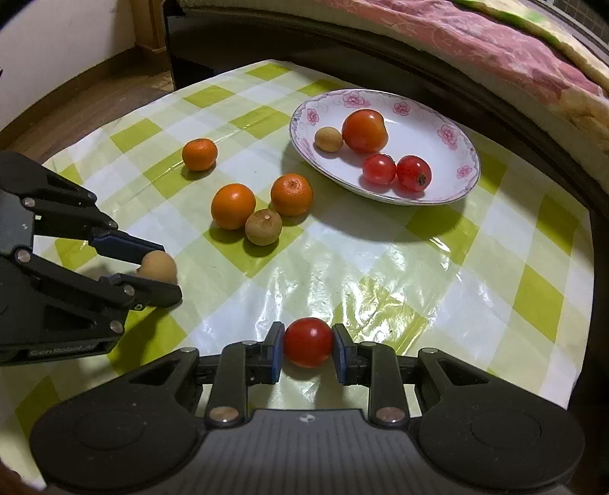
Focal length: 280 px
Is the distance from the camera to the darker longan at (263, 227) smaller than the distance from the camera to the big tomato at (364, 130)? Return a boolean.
True
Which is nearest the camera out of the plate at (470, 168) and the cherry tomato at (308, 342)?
The cherry tomato is closer.
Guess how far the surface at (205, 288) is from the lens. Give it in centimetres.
The camera is 18.1 centimetres from the surface at (205, 288).
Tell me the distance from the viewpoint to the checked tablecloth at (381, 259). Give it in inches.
It's 7.8 inches away.
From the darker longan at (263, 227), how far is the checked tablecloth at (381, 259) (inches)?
I'd say 3.3 inches.
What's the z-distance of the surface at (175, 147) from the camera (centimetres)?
About 25.6 centimetres.
